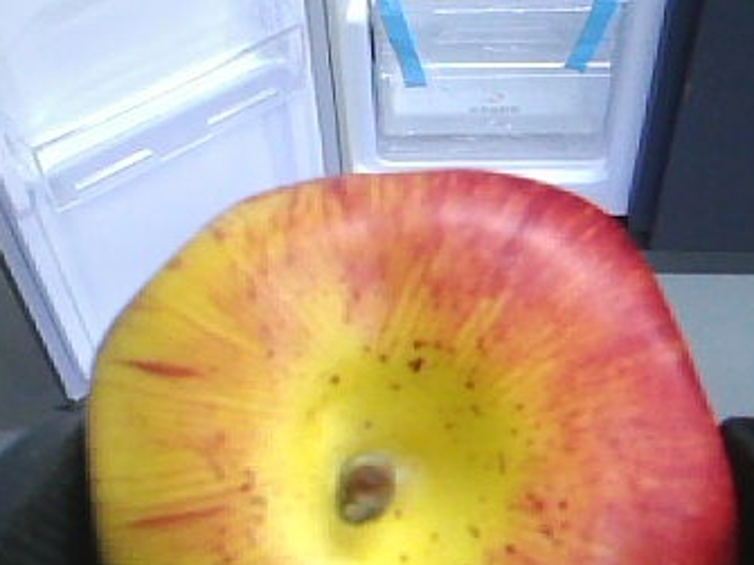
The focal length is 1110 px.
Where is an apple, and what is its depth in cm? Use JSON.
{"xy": [413, 476], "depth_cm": 10.5}
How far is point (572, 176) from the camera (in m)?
1.40
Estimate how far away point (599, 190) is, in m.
1.40
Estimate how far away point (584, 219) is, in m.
0.12
